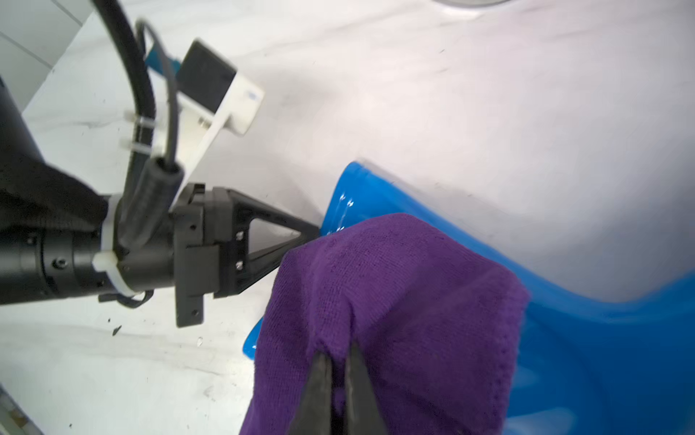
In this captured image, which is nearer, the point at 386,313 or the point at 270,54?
the point at 386,313

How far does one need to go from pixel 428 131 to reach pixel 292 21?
8.41 inches

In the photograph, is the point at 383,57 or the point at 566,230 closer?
the point at 566,230

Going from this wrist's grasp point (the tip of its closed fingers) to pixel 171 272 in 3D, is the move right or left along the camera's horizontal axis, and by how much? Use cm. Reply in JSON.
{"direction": "left", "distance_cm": 10.1}

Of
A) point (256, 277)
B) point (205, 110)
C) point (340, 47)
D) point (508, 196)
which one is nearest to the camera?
point (205, 110)

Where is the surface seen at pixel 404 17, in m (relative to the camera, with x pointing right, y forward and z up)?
(0.071, 0.267, 0.204)

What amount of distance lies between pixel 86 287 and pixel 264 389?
0.119m

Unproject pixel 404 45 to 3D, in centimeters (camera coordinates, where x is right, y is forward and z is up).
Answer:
(6.8, 25.8, 16.9)

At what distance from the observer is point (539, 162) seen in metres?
0.205

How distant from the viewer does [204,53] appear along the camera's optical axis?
143 mm

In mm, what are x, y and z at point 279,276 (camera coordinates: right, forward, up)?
(-28, 115, -26)

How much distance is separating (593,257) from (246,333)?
11.09 inches

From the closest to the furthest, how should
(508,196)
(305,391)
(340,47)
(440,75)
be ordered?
(305,391)
(508,196)
(440,75)
(340,47)

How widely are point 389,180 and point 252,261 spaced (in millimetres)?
134

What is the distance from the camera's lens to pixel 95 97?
0.327 meters

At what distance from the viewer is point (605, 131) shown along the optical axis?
20.2 cm

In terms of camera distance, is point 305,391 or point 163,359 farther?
point 163,359

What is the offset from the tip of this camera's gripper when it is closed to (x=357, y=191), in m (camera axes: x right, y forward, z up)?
(0.015, 0.114, 0.071)

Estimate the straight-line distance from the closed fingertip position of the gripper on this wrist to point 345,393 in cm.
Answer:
2.2

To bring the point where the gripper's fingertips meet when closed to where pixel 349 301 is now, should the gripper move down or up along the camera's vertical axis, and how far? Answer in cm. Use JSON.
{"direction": "up", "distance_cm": 2.1}

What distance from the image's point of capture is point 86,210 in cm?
11.9

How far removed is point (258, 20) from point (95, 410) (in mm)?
421

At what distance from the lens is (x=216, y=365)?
0.211 metres

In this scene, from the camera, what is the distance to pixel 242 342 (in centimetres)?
21.2

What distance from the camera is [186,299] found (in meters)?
0.133

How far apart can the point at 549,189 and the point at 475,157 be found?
0.061 metres

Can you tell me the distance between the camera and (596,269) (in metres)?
0.179
